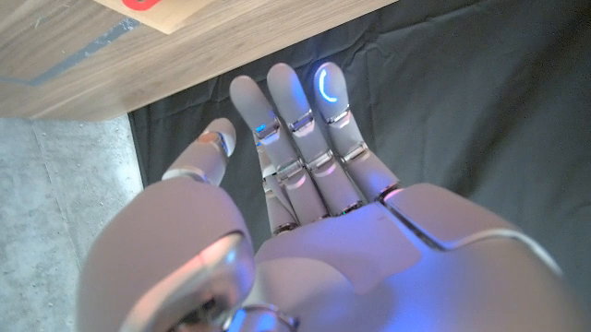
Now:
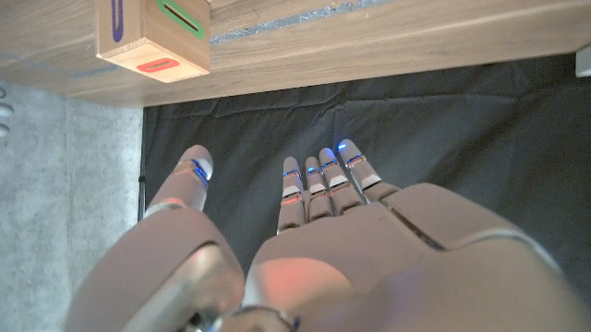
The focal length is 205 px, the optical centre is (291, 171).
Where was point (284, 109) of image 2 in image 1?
[301, 68]
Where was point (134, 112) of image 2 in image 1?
[118, 122]
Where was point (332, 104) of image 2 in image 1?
[361, 45]
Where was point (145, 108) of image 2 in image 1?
[130, 113]
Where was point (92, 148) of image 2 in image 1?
[82, 174]
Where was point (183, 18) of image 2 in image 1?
out of view
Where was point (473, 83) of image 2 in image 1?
out of view
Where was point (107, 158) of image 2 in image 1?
[102, 181]
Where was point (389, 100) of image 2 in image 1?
[433, 19]
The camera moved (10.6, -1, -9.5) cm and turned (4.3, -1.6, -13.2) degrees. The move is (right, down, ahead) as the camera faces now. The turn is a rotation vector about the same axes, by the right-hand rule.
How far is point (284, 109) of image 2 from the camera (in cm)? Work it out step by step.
Match in image 1: (301, 68)
Lens distortion: small, but non-square pixels can throw off triangulation
Estimated depth ≈ 61.0 cm
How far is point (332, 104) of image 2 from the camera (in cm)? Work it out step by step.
Match in image 1: (361, 45)
Lens distortion: small, but non-square pixels can throw off triangulation
Estimated depth ≈ 56.5 cm
